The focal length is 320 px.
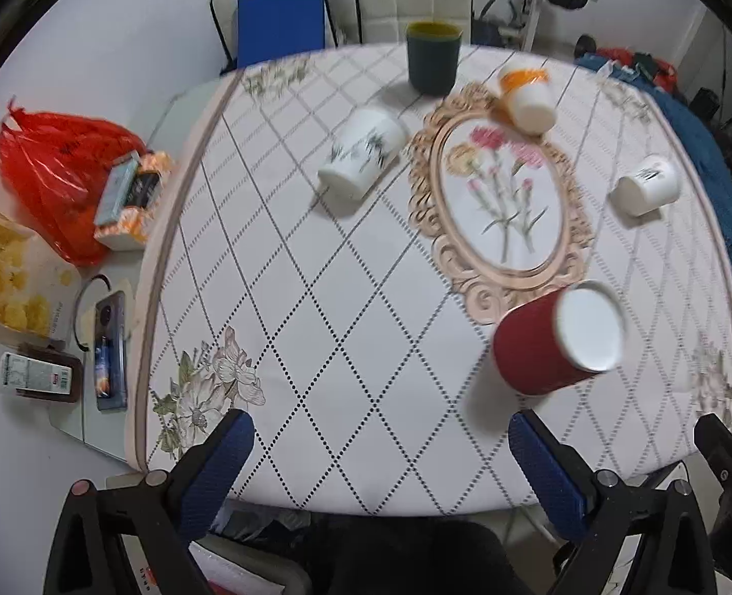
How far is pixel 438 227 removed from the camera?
0.313 m

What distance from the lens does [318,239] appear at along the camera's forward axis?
325 millimetres

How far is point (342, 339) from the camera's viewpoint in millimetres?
290

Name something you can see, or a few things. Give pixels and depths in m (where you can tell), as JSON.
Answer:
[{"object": "phone", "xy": [108, 350]}, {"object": "red bag", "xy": [54, 166]}, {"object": "table", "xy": [325, 330], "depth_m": 0.295}, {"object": "bottle", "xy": [35, 375]}, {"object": "dark green cup", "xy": [432, 57], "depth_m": 0.308}, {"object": "red ribbed paper cup", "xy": [546, 348], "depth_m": 0.181}]

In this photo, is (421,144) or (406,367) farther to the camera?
(421,144)

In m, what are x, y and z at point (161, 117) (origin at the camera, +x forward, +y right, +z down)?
(0.477, -0.433, -0.387)

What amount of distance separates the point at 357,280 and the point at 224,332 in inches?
5.99

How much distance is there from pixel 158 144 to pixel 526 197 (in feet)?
2.019

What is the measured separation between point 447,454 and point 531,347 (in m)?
0.124

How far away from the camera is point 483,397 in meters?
0.258

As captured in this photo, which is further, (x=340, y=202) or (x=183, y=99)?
(x=183, y=99)

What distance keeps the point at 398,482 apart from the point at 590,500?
222 mm

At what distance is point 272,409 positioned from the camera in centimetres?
27.8

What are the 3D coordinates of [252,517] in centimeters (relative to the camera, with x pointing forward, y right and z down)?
(69.5, -33.8, 62.3)

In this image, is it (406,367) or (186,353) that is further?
(186,353)

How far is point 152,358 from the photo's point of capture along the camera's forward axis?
31.2 centimetres

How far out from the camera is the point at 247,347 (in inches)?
11.80

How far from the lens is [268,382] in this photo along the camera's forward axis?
0.287 metres
